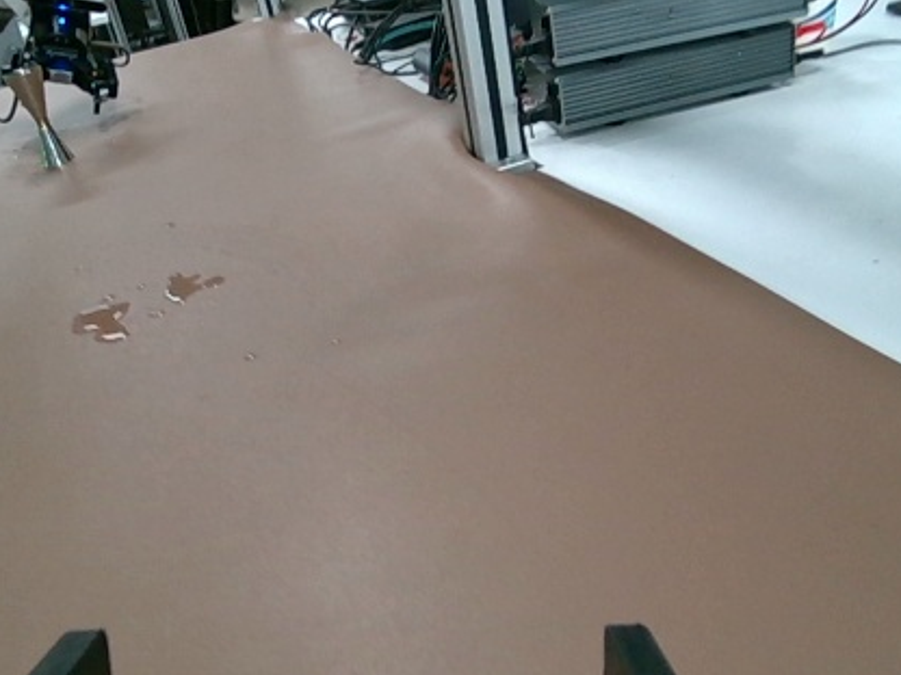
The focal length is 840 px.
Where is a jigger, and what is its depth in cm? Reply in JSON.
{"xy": [29, 81], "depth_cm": 102.2}
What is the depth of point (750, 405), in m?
0.41
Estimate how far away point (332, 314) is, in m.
0.57
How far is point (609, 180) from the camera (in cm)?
70.8
